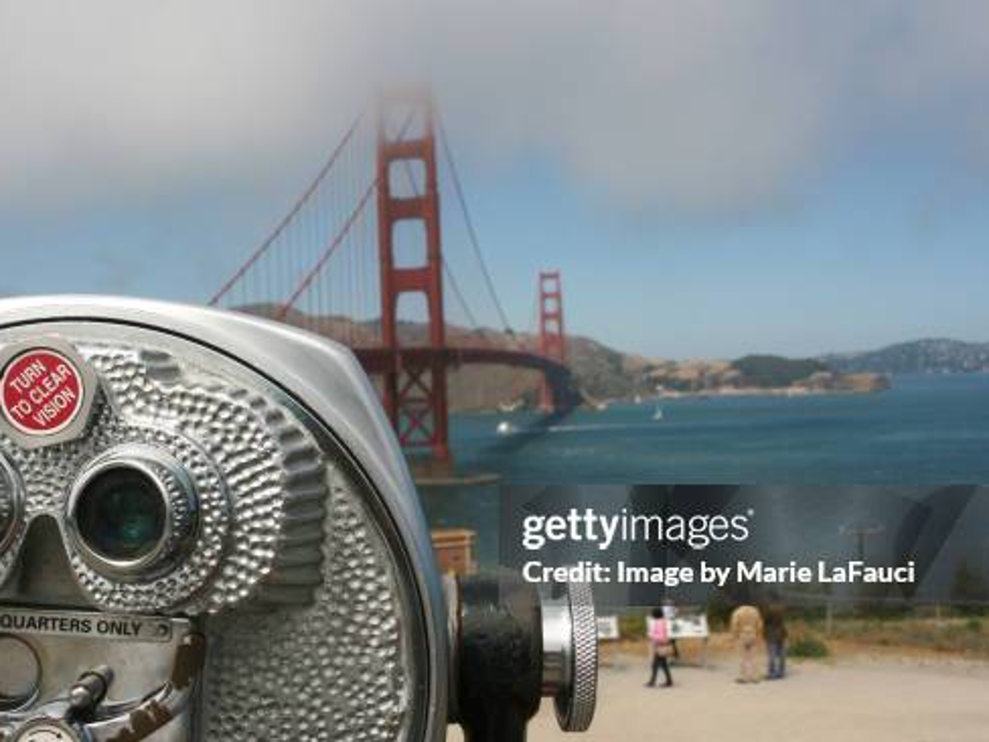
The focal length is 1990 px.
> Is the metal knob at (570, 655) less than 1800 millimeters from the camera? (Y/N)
Y
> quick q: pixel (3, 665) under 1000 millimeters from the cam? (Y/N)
Y
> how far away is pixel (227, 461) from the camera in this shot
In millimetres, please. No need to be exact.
Approx. 713 millimeters
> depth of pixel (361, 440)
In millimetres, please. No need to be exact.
Approx. 734 millimeters
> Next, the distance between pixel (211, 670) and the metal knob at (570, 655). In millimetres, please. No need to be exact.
Approx. 156 millimeters
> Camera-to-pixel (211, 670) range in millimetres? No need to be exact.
Approx. 726 millimeters
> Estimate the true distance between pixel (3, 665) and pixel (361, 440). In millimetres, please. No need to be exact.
Approx. 155 millimeters
